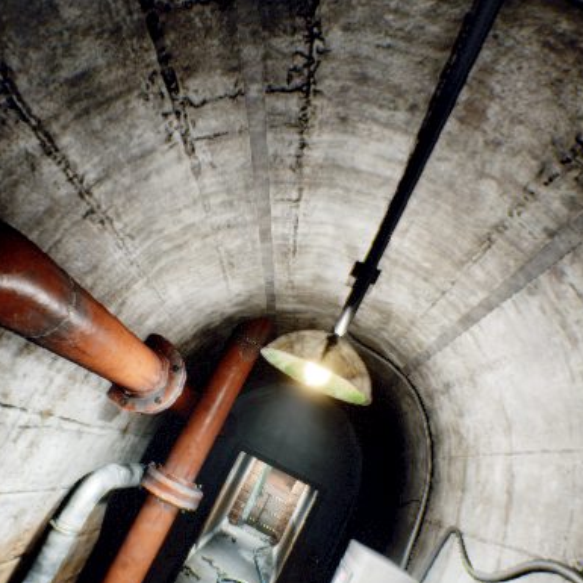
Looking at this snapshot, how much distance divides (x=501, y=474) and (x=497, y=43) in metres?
1.43

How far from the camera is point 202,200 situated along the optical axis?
66.3 inches

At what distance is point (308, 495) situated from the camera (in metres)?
11.3

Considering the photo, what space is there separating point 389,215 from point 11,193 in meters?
0.89

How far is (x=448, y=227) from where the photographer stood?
63.9 inches

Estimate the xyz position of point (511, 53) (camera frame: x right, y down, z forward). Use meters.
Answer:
(0.42, -0.45, 1.07)

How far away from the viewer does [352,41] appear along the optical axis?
1.18 metres

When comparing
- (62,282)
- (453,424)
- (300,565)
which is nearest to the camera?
(62,282)

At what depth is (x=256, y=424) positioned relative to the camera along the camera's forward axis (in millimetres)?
5950

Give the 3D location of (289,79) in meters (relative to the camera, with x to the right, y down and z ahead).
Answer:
(-0.01, -0.50, 1.27)

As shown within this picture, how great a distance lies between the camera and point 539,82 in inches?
42.8

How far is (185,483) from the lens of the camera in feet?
8.66

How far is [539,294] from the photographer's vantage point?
1.46 m

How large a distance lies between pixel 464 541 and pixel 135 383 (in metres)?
1.52

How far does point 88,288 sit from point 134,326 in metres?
0.49

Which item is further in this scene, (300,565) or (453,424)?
(300,565)

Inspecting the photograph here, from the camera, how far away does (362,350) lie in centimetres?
315

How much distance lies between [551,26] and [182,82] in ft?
2.47

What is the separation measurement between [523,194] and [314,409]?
5.04 meters

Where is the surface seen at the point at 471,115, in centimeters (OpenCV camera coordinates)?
(40, -39, 124)

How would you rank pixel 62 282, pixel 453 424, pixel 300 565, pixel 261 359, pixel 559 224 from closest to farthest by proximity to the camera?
pixel 62 282, pixel 559 224, pixel 453 424, pixel 261 359, pixel 300 565

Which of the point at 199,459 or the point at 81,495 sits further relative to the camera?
the point at 199,459
